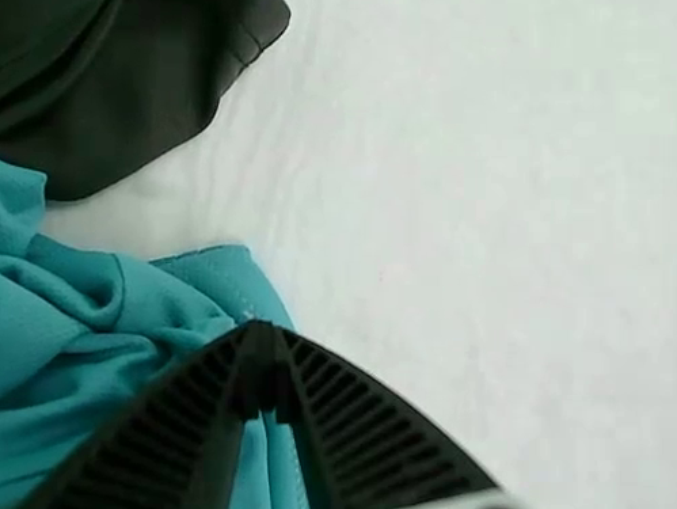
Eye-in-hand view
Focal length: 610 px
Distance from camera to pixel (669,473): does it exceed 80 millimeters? Yes
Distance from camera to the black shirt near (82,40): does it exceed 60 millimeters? Yes
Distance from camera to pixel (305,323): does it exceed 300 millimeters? No
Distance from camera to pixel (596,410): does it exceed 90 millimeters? Yes
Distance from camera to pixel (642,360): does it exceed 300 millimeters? No
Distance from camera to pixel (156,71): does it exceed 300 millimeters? No
